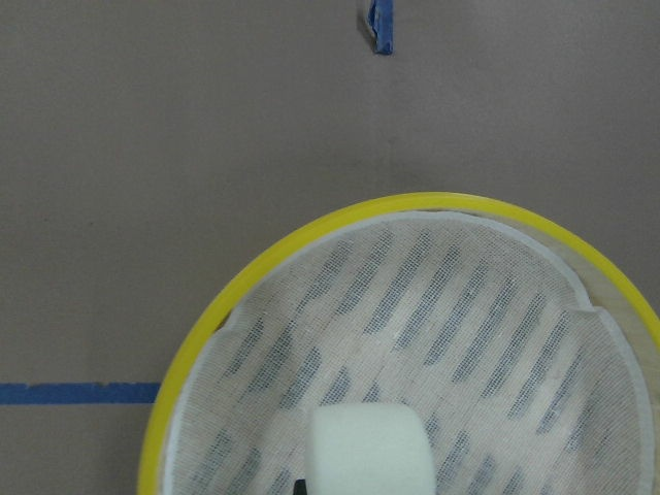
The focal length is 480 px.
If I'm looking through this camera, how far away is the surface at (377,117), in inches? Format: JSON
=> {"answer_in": 9.9}
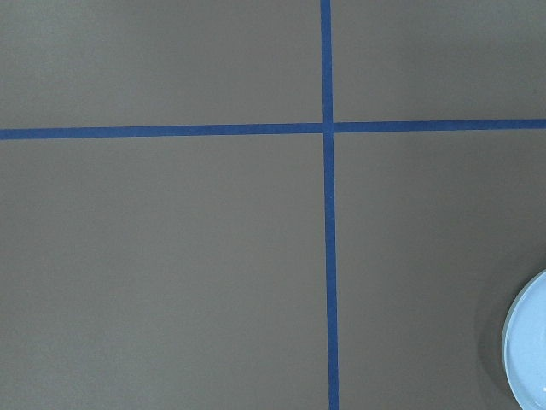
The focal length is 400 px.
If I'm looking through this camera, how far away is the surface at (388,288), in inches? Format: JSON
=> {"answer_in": 15.2}
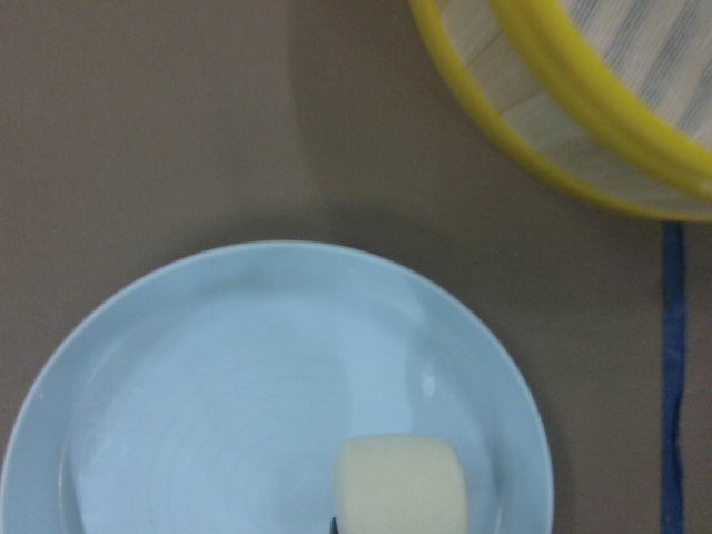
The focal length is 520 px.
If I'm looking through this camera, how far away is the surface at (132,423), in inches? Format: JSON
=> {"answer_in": 7.2}
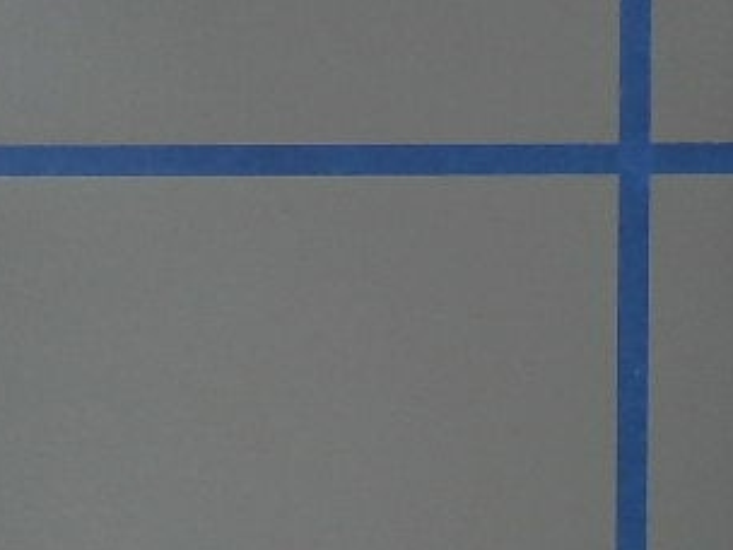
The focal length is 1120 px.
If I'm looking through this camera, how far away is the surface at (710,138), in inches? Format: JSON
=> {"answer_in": 14.2}
